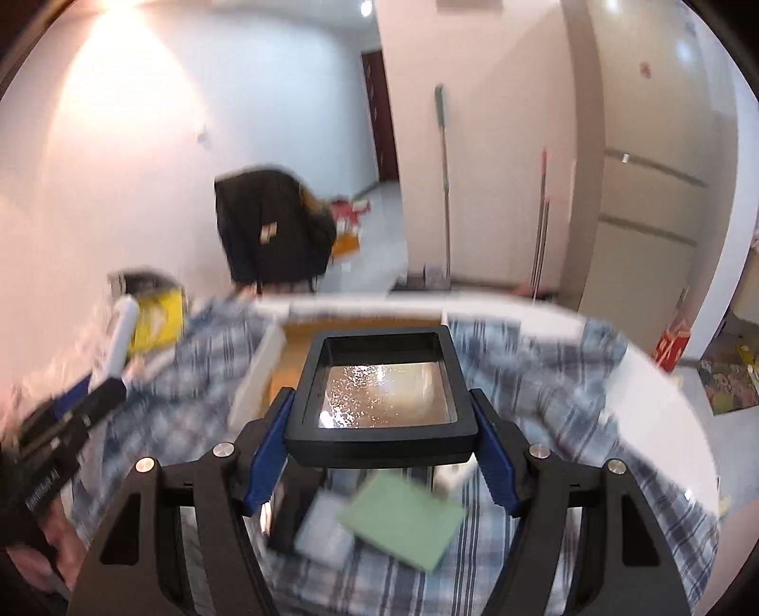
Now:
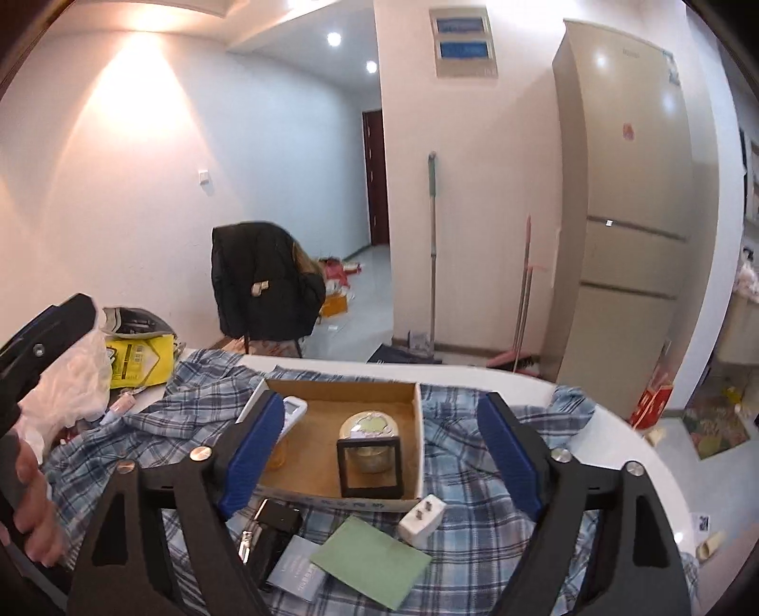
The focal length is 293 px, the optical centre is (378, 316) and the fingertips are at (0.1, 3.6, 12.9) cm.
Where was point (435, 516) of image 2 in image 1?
[469, 464]
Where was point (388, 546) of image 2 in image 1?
[420, 501]
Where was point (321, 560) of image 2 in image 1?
[348, 521]
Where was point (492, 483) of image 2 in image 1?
[528, 422]
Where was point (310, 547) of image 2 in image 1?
[336, 508]
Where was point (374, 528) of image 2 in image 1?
[404, 481]
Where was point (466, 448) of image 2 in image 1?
[499, 384]
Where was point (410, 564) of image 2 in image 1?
[444, 519]
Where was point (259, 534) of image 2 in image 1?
[282, 499]
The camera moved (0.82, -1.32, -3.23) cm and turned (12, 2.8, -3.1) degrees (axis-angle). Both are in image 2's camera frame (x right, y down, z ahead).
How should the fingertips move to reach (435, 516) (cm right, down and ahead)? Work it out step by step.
Match in image 1: (469, 464)
Lens distortion: too large to triangulate
Depth by eye ≈ 21.8 cm
Right of the camera ≈ 5.3 cm
Down from the camera ≈ 18.3 cm
Offset = (right, down, depth) - fingertips = (5.3, 18.3, 21.8) - (0.1, 3.6, 12.9) = (5.2, 14.7, 8.9) cm
Would closing now pinch that exact spot? no
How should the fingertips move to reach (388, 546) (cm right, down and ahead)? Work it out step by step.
Match in image 1: (420, 501)
Lens distortion: too large to triangulate
Depth by eye ≈ 21.8 cm
Right of the camera ≈ 1.0 cm
Down from the camera ≈ 22.3 cm
Offset = (right, down, depth) - fingertips = (1.0, 22.3, 21.8) - (0.1, 3.6, 12.9) = (0.9, 18.7, 8.9) cm
Would closing now pinch that exact spot? no
